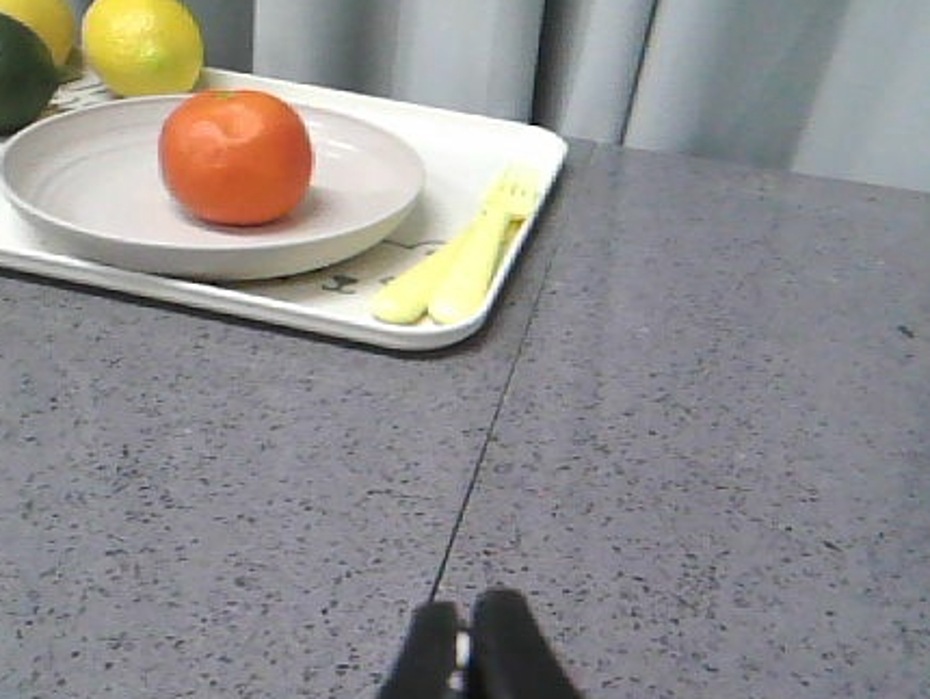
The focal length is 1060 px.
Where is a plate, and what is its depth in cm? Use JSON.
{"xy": [83, 185], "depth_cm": 53.4}
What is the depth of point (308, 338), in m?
0.43
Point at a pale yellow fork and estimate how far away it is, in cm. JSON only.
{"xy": [466, 256], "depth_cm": 48.1}
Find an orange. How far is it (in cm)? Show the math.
Pixel: (236, 156)
Edge pixels: (161, 159), (312, 159)
Apparent size = 312 - 161 = 151 px
Real size ≈ 6.8 cm
Distance from the camera = focal length * real size / apparent size = 1060 * 6.8 / 151 = 47.7 cm
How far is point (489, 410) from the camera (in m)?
0.40
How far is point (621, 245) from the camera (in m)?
0.53
